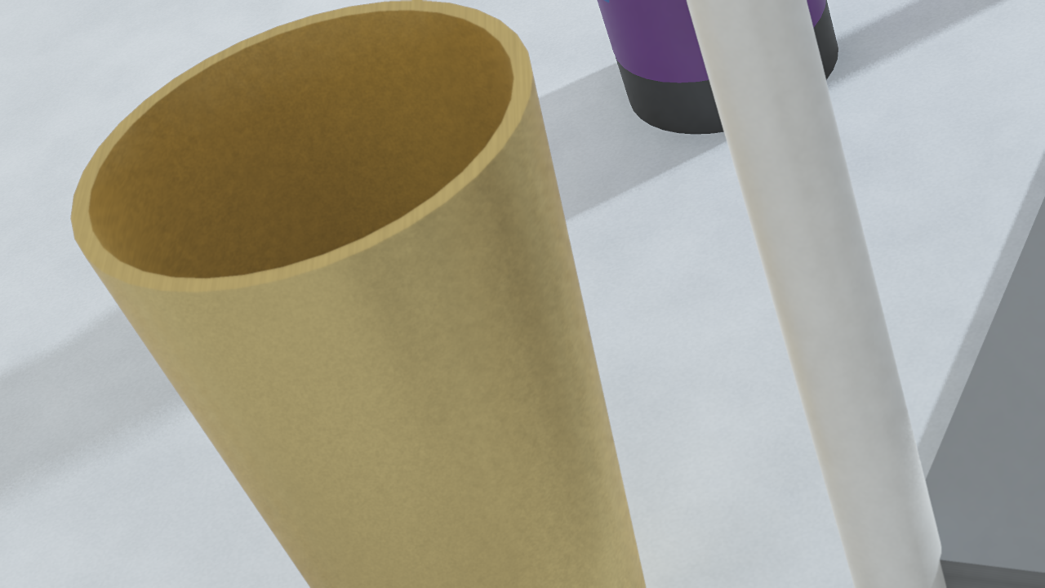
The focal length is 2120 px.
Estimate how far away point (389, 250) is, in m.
0.300
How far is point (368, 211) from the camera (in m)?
0.375
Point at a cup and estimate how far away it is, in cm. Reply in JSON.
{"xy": [388, 340], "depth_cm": 30.9}
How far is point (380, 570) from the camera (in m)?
0.343
